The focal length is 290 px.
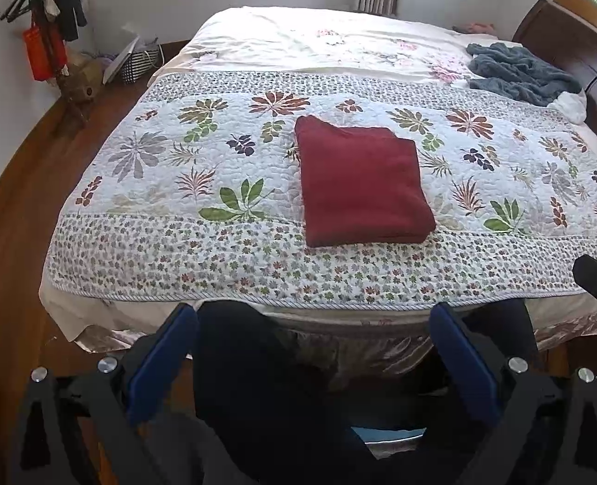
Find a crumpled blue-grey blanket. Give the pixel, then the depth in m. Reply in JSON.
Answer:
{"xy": [520, 72], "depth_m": 0.838}

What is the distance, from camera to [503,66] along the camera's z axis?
86.9 cm

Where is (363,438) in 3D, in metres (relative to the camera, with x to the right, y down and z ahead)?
(0.092, 0.292, 0.342)

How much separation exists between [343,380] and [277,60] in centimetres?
108.3

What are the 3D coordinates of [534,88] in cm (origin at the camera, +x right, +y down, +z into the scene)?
(105.8, -68.6, 80.5)

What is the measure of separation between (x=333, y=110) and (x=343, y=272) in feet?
1.570

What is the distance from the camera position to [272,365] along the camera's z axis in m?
0.358

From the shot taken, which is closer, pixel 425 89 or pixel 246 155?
pixel 246 155

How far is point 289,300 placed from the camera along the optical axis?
1.418 feet

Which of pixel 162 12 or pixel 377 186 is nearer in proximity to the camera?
pixel 377 186

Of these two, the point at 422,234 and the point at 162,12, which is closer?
the point at 422,234

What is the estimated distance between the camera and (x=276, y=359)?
369 millimetres

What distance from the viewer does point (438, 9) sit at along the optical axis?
1.438 metres

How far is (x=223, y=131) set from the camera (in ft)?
2.092

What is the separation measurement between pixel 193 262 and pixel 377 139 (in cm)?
44.4

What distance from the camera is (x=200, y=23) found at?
1709mm

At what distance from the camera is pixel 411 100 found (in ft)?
2.582

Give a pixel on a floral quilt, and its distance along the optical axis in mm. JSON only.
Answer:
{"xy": [164, 183], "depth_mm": 539}

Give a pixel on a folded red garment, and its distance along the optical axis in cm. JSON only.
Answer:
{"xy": [363, 190], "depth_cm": 50.7}

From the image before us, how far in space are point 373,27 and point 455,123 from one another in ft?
2.903
